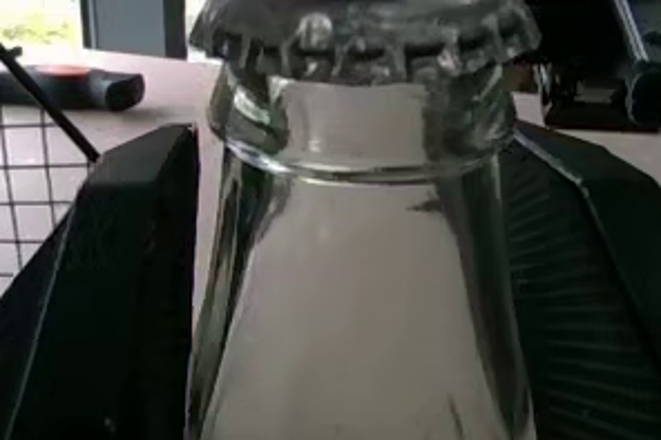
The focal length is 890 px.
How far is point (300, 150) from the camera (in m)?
0.08
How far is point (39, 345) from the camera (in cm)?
6.3
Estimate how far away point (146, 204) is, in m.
0.08
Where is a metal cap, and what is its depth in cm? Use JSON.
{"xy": [324, 18], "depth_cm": 7.6}
